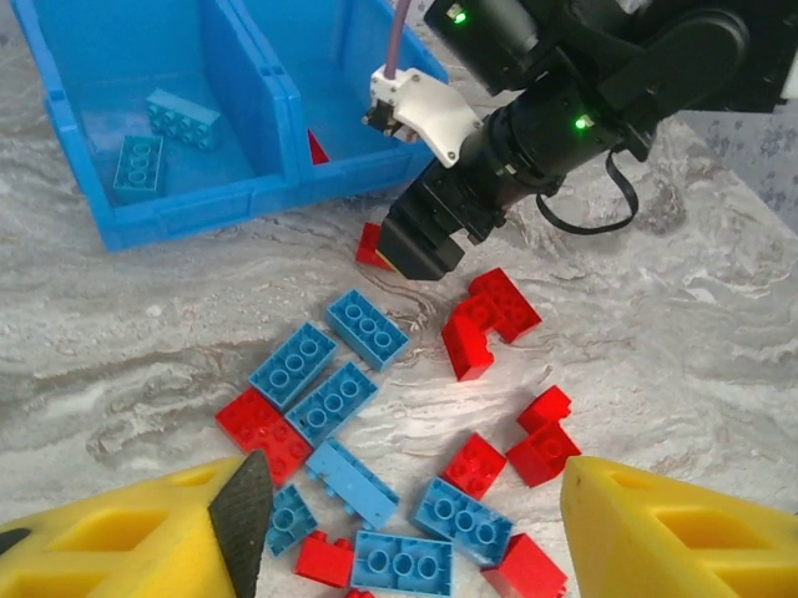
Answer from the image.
lateral/vertical alignment correction for the light blue plastic brick at pixel (367,497)
Round it.
3 cm to the left / 17 cm down

Would moving the gripper 30 cm in its pointing direction leave it still before the light blue plastic brick at pixel (367,497)? Answer yes or no.
no

